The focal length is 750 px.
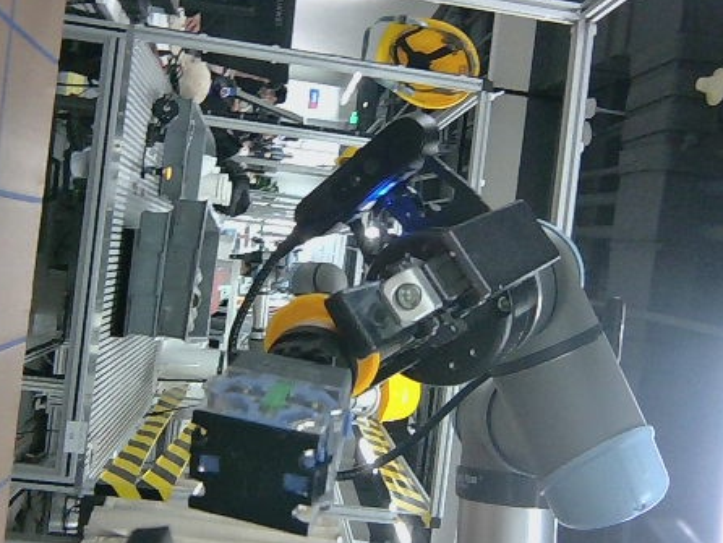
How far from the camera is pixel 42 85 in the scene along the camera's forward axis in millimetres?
1204

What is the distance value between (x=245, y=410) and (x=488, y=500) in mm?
342

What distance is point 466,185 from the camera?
14.94 inches

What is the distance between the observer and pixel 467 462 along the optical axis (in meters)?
0.564

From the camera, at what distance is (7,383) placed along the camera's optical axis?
1207mm

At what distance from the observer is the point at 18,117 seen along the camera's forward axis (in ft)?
3.646

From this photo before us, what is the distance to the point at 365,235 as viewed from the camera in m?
0.387

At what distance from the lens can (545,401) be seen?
0.450m

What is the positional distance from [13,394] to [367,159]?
1071 millimetres

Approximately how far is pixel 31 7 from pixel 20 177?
0.255 metres

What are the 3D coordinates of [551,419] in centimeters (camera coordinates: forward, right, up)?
(44.9, 11.3, -8.7)

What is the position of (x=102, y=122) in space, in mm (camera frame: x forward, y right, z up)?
(1641, -570, 329)

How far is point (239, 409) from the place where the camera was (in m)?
0.249

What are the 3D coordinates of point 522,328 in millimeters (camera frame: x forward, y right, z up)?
(362, 77, -27)

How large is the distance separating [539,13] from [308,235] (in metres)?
0.984

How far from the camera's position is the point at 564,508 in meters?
0.462

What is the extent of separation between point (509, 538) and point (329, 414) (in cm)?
33.9
